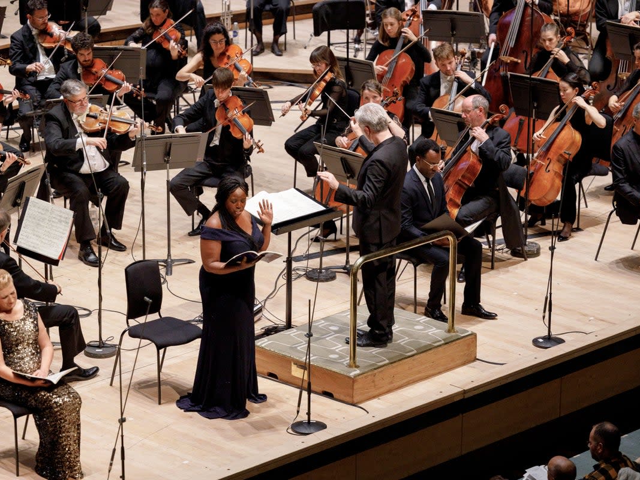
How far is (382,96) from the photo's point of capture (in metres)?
17.7

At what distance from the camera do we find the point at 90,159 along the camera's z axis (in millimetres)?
15476

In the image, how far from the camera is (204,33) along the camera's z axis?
17.4 m

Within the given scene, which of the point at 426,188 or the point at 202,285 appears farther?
the point at 426,188

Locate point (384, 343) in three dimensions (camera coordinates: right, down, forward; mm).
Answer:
(352, 562, 12436)

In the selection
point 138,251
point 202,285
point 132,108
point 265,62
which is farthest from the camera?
point 265,62

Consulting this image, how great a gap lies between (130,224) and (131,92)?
1608 mm

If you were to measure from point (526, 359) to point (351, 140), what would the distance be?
309 centimetres

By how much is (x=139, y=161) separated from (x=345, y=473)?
3570 millimetres

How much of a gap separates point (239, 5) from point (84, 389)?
15.3 meters

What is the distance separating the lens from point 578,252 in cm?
1609

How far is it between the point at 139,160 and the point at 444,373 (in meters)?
2.56

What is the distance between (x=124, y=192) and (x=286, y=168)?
3.75m

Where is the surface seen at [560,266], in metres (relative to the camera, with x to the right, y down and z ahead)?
(1.64, 0.18, 15.59)

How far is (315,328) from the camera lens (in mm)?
12969

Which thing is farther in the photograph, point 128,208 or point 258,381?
point 128,208

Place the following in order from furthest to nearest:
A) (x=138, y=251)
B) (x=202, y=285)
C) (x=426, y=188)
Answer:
(x=138, y=251)
(x=426, y=188)
(x=202, y=285)

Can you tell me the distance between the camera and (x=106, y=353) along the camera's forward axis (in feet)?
41.8

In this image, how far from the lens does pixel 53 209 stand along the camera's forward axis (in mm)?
12038

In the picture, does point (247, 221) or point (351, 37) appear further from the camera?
point (351, 37)

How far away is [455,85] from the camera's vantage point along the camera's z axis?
17089mm

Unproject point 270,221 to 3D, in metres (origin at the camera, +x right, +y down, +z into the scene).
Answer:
(-0.25, -0.09, 11.56)

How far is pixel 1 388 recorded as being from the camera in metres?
10.3
